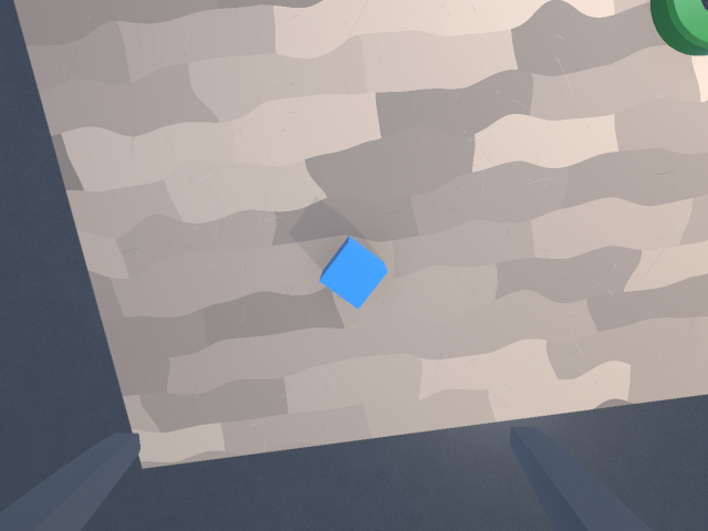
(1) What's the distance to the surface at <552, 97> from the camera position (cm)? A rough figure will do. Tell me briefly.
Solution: Estimated at 34cm.
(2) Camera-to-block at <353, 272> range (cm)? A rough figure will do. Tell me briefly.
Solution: 33cm from the camera.
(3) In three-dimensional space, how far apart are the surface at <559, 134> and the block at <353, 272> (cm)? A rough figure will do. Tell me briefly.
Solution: Close to 21cm.
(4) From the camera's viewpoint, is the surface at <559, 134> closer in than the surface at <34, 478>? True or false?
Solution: true
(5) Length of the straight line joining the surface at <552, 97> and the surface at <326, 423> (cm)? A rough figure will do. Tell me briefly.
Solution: 35cm
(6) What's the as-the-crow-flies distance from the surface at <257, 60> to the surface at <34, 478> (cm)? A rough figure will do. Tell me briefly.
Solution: Approximately 130cm.
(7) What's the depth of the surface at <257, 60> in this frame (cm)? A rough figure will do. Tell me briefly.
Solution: 34cm, roughly.
